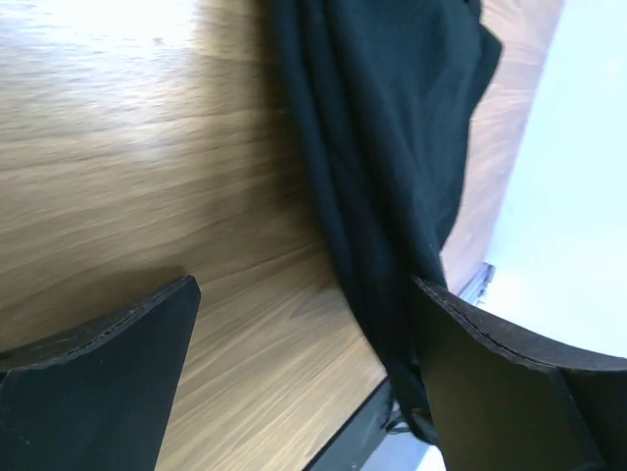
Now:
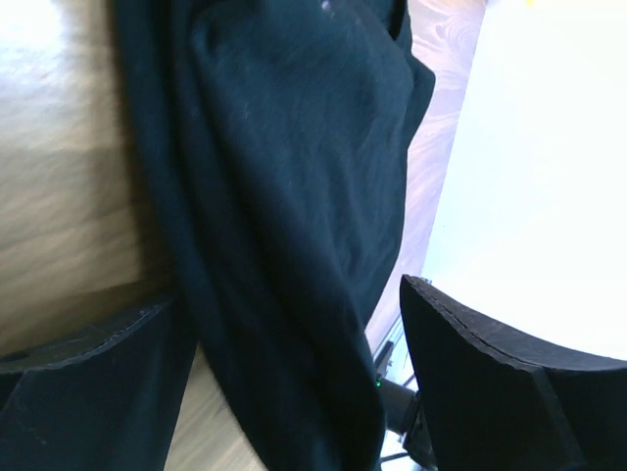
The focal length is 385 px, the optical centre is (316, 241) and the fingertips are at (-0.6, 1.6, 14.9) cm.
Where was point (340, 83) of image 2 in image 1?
[417, 21]
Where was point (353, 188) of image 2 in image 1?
[420, 135]
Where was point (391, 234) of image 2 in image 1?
[450, 197]
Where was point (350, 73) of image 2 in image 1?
[426, 11]
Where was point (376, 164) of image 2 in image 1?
[441, 119]
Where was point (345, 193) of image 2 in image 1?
[412, 136]
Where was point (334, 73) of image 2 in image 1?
[413, 9]
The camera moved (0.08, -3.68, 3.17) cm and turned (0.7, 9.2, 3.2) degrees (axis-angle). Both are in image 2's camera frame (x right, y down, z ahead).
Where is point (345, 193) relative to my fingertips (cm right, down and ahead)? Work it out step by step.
Same point in image 1: (412, 136)
Lens distortion: small
Without the rotation = (412, 136) rotated by (-0.7, -9.2, -3.2) degrees = (343, 140)
Parallax in y = 140 − 193 = -53 px
Pixels from centre = 140 − 241 = -101 px
Depth = (focal length × move down − pixels from centre × move ahead) / parallax = (385 × (-3.68) − (-101) × 3.17) / (-53) = (-1416.8 − (-320.17)) / (-53) = -1096.63 / (-53) = 20.7 cm
Right of the camera = (x − centre x) × depth / focal length = (345 − 316) × 20.7 / 385 = 1.6 cm
Down from the camera = (y − centre y) × depth / focal length = (193 − 241) × 20.7 / 385 = -2.6 cm
Offset = (right, down, depth) − fingertips = (1.6, -2.6, 20.7) − (-0.6, 1.6, 14.9) = (2.2, -4.2, 5.8) cm
Would the fingertips close on that exact spot? no
